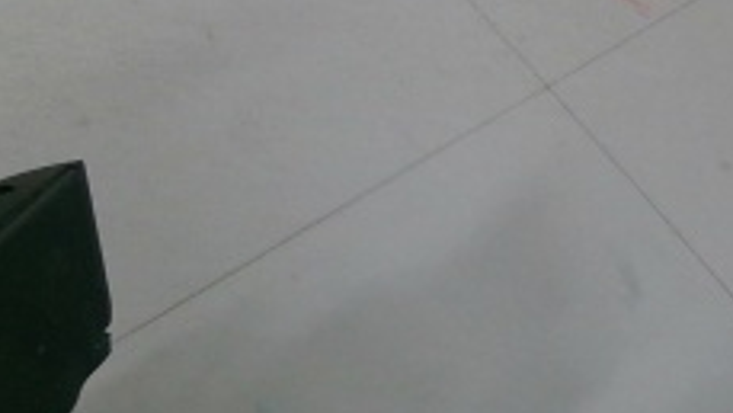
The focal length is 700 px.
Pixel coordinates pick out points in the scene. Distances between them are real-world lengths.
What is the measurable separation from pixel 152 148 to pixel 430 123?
5.9cm

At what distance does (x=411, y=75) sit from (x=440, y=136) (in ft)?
0.055

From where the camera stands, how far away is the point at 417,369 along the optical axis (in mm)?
129

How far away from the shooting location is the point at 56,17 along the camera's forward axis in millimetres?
152

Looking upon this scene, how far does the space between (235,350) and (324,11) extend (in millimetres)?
83

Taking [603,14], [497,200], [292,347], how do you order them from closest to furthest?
[292,347] → [497,200] → [603,14]

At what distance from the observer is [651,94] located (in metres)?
0.172

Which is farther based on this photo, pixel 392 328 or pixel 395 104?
pixel 395 104

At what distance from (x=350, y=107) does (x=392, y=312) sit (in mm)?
48

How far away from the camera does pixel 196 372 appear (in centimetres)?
12.2

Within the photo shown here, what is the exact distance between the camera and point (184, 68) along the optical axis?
152 millimetres

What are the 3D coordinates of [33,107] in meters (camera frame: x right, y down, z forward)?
(-0.065, -0.019, 0.141)

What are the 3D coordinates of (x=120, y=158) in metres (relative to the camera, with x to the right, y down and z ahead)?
(-0.048, -0.009, 0.139)

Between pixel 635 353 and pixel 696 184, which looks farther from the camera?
pixel 696 184

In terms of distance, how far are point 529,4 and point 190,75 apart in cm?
8.7

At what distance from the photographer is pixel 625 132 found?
0.165 meters

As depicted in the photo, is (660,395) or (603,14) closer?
(660,395)

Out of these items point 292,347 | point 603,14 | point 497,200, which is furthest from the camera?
point 603,14

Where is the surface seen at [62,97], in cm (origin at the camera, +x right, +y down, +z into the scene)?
(-6.0, -2.1, 14.3)

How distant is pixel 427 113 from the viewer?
157 millimetres

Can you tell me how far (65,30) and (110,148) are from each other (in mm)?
30

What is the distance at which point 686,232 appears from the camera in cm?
15.5

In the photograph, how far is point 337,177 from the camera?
0.478 feet
